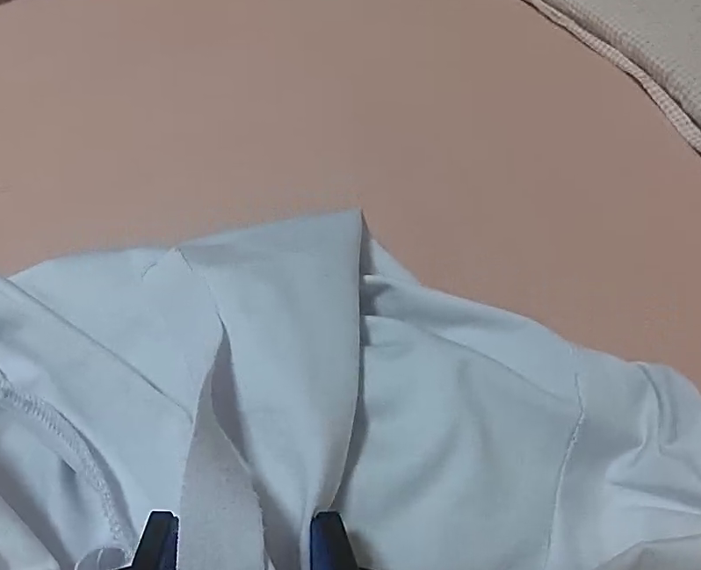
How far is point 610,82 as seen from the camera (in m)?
0.34

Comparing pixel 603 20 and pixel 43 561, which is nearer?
pixel 43 561

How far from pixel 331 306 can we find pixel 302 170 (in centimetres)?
12.7

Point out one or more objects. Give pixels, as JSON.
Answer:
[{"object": "loose fabric strip", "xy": [225, 479]}]

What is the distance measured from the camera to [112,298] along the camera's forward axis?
16.5 centimetres

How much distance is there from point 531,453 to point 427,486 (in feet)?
0.11

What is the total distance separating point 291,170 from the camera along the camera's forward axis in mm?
269

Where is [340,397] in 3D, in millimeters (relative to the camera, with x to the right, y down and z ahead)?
(-2, 29, 142)

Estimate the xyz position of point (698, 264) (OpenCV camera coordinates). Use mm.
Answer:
(177, -19, 234)

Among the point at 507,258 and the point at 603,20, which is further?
the point at 603,20

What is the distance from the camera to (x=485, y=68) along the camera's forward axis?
340mm

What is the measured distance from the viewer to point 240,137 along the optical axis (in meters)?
0.29

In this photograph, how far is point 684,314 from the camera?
21.4 cm

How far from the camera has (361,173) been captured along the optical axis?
0.27 metres

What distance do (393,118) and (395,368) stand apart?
0.18m

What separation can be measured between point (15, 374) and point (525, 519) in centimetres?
15.5

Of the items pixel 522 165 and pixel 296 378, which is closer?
pixel 296 378

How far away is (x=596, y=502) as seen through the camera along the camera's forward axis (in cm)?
14.3
